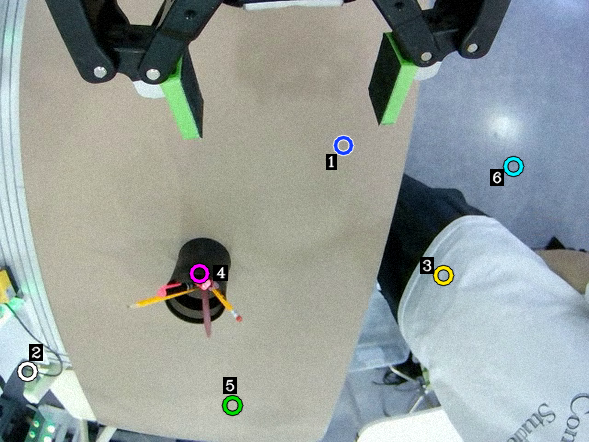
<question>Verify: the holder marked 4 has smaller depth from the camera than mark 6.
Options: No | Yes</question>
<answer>Yes</answer>
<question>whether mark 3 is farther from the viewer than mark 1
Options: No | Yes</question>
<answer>Yes</answer>
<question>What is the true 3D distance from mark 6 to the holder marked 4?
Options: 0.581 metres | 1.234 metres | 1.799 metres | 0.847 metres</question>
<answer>1.799 metres</answer>
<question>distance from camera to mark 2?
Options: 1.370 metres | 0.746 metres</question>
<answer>0.746 metres</answer>
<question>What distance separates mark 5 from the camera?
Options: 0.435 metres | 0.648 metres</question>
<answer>0.648 metres</answer>
